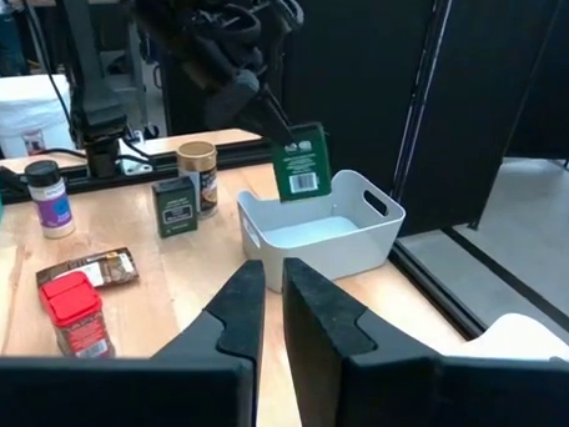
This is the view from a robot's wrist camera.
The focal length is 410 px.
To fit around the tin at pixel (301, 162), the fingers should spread 6 centimetres.
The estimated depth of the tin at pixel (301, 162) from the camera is 44 centimetres.
